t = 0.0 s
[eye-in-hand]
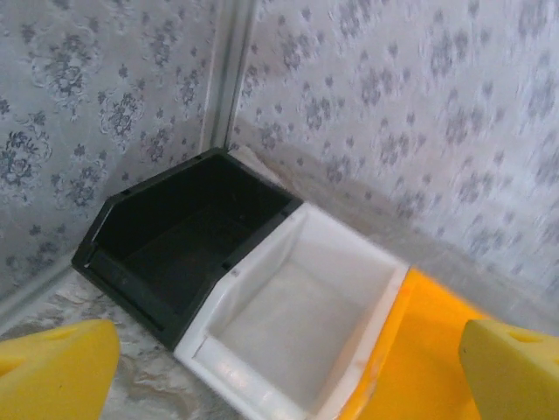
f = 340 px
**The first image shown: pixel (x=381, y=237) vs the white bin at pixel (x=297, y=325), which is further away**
pixel (x=381, y=237)

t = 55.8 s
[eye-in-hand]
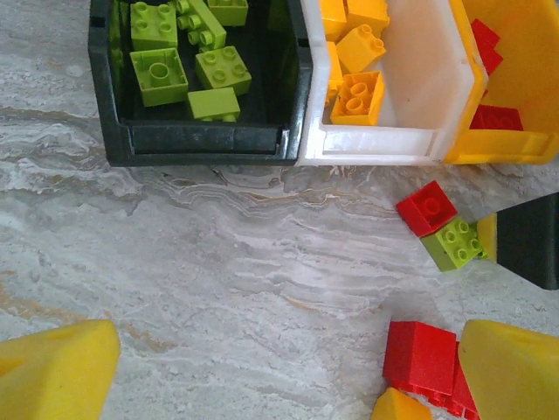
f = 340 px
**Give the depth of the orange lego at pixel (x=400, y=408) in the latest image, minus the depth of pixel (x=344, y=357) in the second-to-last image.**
-3.0 inches

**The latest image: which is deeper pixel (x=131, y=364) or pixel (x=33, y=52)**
pixel (x=33, y=52)

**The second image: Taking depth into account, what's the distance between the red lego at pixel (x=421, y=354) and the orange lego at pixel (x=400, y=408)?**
about 1.4 inches

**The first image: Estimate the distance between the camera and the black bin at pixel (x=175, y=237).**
about 14.8 inches

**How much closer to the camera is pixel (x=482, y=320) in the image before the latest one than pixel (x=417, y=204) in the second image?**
7.2 inches

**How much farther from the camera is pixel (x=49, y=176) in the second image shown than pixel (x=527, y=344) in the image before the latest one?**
5.8 inches

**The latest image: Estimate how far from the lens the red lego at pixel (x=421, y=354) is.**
about 8.5 inches

